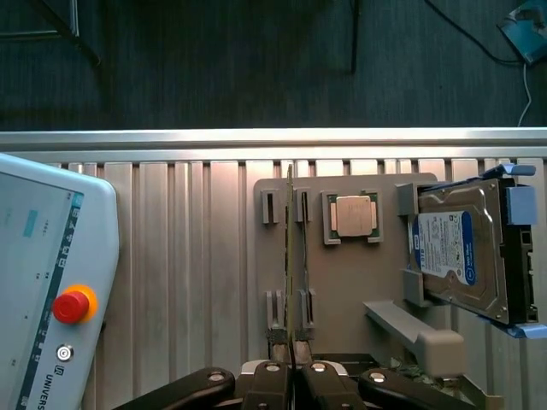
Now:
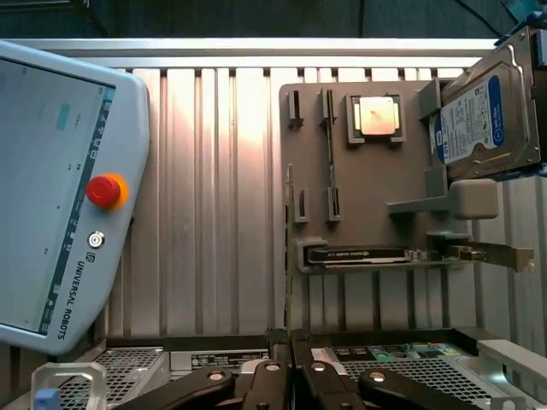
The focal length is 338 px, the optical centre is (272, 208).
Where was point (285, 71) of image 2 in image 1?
[260, 163]
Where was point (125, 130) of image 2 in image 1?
[93, 239]
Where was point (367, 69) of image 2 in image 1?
[345, 161]
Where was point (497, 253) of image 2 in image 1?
[469, 389]
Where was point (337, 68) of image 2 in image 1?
[314, 160]
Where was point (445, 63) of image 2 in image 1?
[428, 153]
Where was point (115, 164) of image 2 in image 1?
[84, 274]
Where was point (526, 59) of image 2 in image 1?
[496, 212]
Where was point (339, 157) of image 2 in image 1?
[315, 258]
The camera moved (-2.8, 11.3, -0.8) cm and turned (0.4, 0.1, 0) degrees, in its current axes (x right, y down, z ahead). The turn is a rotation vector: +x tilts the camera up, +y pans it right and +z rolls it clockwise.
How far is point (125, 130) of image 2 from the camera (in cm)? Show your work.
Match in image 1: (93, 239)
Lens distortion: small
With the camera's turn undone = (93, 239) rotated by (-0.4, -0.1, 0) degrees = (92, 241)
Parallax in y = 241 − 130 = 111 px
Pixels from centre = 241 − 208 = 33 px
Depth = (focal length × move down − pixels from centre × move ahead) / parallax = (338 × 11.3 − 33 × (-0.8)) / 111 = (3819.4 − (-26.4)) / 111 = 3845.8 / 111 = 34.6 cm
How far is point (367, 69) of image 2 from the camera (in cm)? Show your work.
Match in image 1: (345, 161)
Lens distortion: small
With the camera's turn undone = (345, 161) rotated by (-0.4, -0.1, 0) degrees = (344, 163)
Parallax in y = 163 − 69 = 94 px
Pixels from centre = 163 − 208 = -45 px
Depth = (focal length × move down − pixels from centre × move ahead) / parallax = (338 × 11.3 − (-45) × (-0.8)) / 94 = (3819.4 − 36) / 94 = 3783.4 / 94 = 40.2 cm
